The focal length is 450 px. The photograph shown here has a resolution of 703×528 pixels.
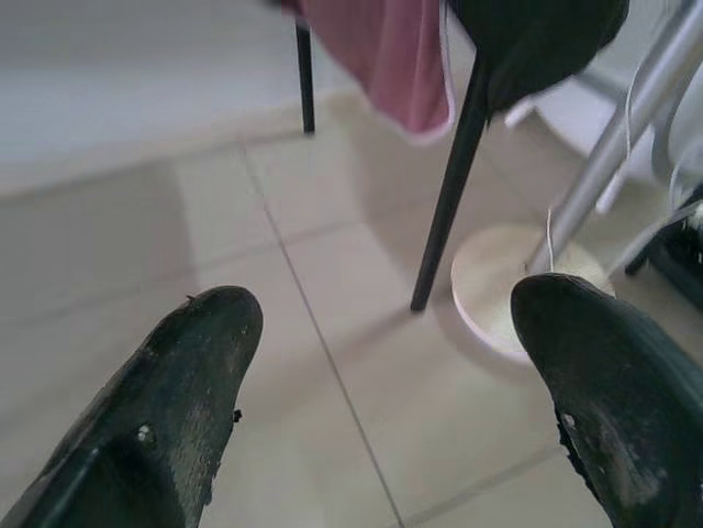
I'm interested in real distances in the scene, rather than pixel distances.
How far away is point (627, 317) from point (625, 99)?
610 millimetres

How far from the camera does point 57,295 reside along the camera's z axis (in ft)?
2.807

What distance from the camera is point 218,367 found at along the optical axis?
7.6 centimetres

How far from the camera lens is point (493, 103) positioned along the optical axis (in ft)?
1.473

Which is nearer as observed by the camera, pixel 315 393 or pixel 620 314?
pixel 620 314

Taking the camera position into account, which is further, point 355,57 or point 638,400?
point 355,57

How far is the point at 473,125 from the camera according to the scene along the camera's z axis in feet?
1.609

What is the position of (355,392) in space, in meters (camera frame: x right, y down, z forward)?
(0.007, 0.231, 0.750)

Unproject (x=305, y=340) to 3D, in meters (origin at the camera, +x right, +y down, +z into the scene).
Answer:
(-0.083, 0.154, 0.805)

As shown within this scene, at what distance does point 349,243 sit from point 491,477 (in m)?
0.505

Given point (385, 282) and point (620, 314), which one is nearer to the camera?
point (620, 314)

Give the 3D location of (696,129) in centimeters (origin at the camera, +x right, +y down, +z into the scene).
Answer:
(61.0, -22.3, 77.5)

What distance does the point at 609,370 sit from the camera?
2.73 inches

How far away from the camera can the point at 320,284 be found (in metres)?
0.876

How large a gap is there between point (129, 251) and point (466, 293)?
68.8 cm

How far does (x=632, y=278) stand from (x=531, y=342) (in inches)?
36.87

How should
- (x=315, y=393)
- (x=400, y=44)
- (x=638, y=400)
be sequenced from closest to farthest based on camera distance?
1. (x=638, y=400)
2. (x=400, y=44)
3. (x=315, y=393)

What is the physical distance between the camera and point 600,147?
2.035ft

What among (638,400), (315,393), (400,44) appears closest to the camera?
(638,400)

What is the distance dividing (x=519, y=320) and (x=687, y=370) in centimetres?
4.0

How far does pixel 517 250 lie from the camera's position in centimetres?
87.1

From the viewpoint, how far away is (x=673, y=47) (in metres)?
0.491
